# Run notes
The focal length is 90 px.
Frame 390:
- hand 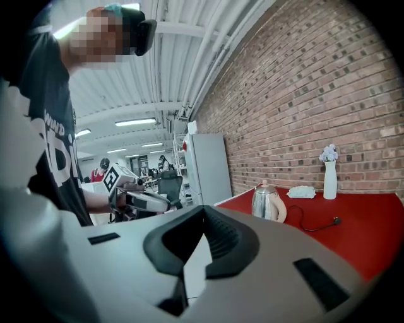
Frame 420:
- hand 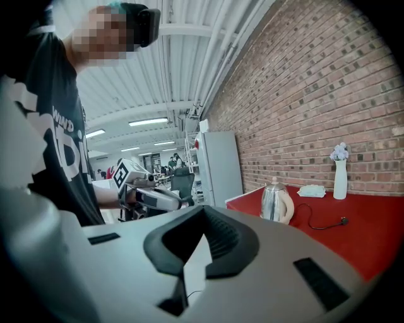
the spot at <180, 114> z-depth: 325 cm.
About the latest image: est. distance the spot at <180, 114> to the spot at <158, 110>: 98 cm.
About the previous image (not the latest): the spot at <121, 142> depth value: 351 cm.
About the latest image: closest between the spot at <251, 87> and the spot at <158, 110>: The spot at <251, 87>.
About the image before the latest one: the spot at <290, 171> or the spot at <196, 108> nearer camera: The spot at <290, 171>.
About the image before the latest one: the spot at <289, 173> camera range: 66 cm.
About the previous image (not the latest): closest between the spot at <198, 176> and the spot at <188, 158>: The spot at <198, 176>.
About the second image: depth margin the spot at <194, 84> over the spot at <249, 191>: 61 cm.
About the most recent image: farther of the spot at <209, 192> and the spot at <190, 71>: The spot at <190, 71>.
